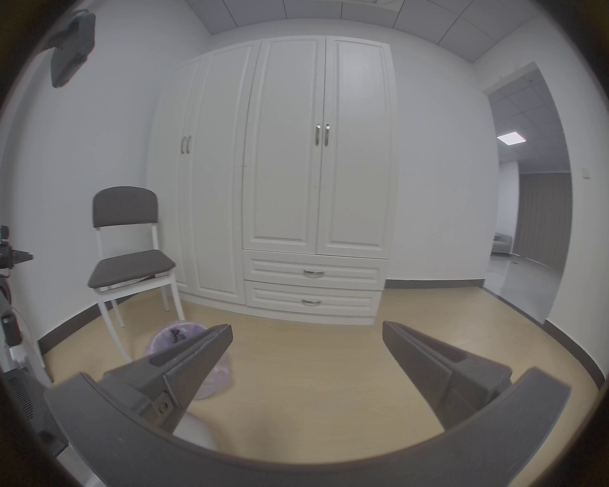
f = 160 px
Operator: Measure how much further back the spot at (417, 156) is relative to the spot at (376, 154).
[1] 10.3 cm
[2] 44.1 cm
[3] 21.3 cm
Robot: 2
Operator: How far away does the spot at (220, 310) sit from the point where this was shot?
[1] 975.4 cm
[2] 455.5 cm
[3] 99.3 cm
[4] 212.7 cm
Robot: 3
Operator: Give the depth of the spot at (356, 267) relative to the camera.
[1] 83.6 cm
[2] 42.3 cm
Robot: 1
Operator: Which lies at a shorter distance from the camera: the spot at (429, 174) or the spot at (311, 340)?
[1] the spot at (429, 174)
[2] the spot at (311, 340)
Robot: 2
Operator: what depth is the spot at (328, 128) at
[1] 7.4 cm
[2] 33.2 cm
[3] 15.7 cm
[4] 70.2 cm
Robot: 4
Operator: I'd like to know the distance between the spot at (417, 156) and the spot at (429, 174).
[1] 19.2 cm
[2] 28.2 cm
Robot: 1
